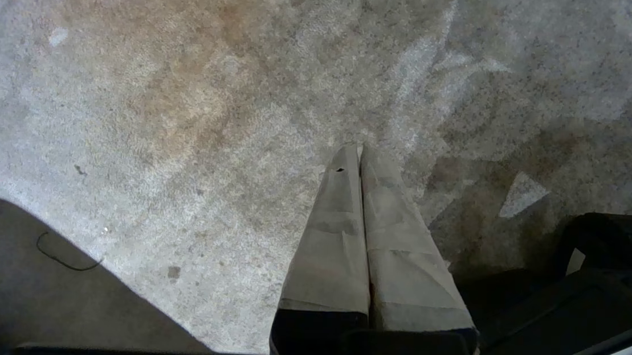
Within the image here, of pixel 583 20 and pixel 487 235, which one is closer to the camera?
pixel 583 20

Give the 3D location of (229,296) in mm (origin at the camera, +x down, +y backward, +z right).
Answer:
(176, -545, -127)

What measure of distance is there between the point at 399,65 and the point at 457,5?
89 millimetres

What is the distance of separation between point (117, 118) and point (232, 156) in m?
0.153

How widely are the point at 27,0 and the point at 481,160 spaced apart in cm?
58.0

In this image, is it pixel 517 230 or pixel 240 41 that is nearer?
pixel 240 41

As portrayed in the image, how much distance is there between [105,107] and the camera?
18.43 inches

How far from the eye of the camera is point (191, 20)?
1.408ft

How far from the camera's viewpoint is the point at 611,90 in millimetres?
424

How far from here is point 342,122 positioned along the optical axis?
455 millimetres

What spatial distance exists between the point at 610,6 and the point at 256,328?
0.613 meters

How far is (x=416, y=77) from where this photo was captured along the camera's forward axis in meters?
0.434

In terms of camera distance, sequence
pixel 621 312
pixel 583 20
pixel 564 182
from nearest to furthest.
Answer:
pixel 621 312
pixel 583 20
pixel 564 182

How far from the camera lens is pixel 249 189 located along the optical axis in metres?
0.490

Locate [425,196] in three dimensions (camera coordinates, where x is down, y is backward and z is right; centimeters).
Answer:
(2.5, -47.9, 14.3)

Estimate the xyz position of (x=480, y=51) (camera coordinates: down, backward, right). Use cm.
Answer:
(-14.6, -42.0, 19.0)

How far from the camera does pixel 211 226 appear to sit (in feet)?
1.675

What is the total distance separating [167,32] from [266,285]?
35.8cm

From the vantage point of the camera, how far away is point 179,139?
474mm

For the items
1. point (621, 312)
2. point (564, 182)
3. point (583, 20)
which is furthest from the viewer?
point (564, 182)

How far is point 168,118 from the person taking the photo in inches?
18.37

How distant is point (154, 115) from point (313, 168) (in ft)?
0.692
